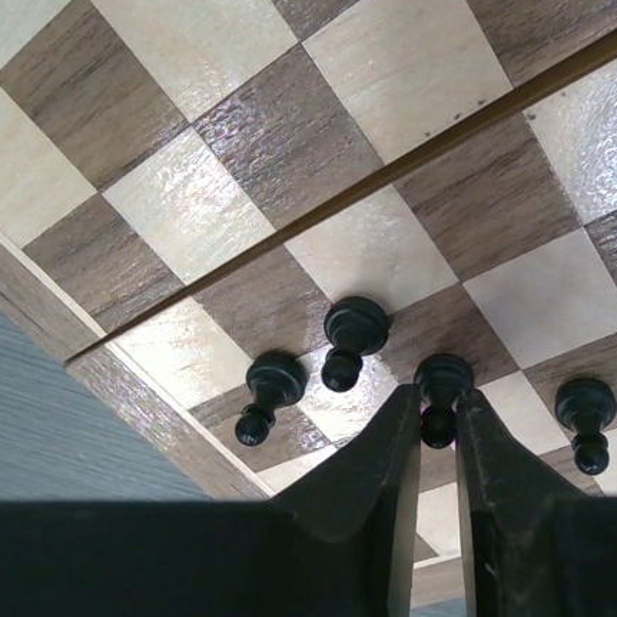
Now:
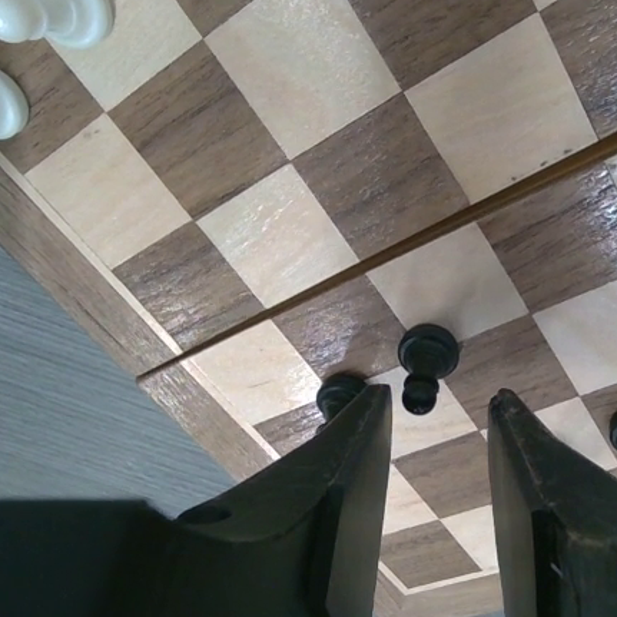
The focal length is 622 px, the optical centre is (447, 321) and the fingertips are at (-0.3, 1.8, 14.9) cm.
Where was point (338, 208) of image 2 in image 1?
[247, 173]
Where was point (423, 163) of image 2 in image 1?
[330, 121]
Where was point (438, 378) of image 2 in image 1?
[364, 354]
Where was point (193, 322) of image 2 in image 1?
[114, 302]
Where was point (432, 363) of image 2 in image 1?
[358, 338]
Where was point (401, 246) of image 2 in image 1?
[318, 214]
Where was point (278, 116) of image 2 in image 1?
[172, 75]
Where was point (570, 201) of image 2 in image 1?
[489, 157]
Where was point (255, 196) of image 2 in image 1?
[160, 164]
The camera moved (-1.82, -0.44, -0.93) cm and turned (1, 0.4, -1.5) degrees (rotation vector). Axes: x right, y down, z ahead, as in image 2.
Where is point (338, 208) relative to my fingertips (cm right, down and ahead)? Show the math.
Match in image 1: (247, 173)
Lens distortion: small
Without the rotation = (247, 173) rotated by (-1, -0.4, 1.5) degrees = (247, 179)
Shift in x = 247 - 338 = -91 px
Pixels from centre = 247 - 447 = -200 px
Depth = (focal length * move right - pixels from centre * move ahead) / shift = (622 * (-1.82) - (-200) * (-0.93)) / (-91) = (-1132.04 - 186) / (-91) = -1318.04 / (-91) = 14.5 cm
Right of the camera = (x - centre x) * depth / focal length = (338 - 447) * 14.5 / 622 = -2.5 cm
Down from the camera = (y - centre y) * depth / focal length = (208 - 321) * 14.5 / 622 = -2.6 cm
From the fingertips = (right, down, depth) - fingertips = (-2.5, -2.6, 14.5) - (-0.3, 1.8, 14.9) = (-2.2, -4.4, -0.4) cm
If I closed now, would that point be between the fingertips? no
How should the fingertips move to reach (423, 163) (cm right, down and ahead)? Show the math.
Match in image 1: (330, 121)
Lens distortion: small
Without the rotation = (330, 121) rotated by (-1, -0.4, 1.5) degrees = (331, 130)
Shift in x = 331 - 423 = -92 px
Pixels from centre = 331 - 447 = -116 px
Depth = (focal length * move right - pixels from centre * move ahead) / shift = (622 * (-1.82) - (-116) * (-0.93)) / (-92) = (-1132.04 - 107.88) / (-92) = -1239.92 / (-92) = 13.5 cm
Right of the camera = (x - centre x) * depth / focal length = (423 - 447) * 13.5 / 622 = -0.5 cm
Down from the camera = (y - centre y) * depth / focal length = (163 - 321) * 13.5 / 622 = -3.4 cm
From the fingertips = (right, down, depth) - fingertips = (-0.5, -3.4, 13.5) - (-0.3, 1.8, 14.9) = (-0.2, -5.2, -1.4) cm
If I closed now, would that point be between the fingertips? no
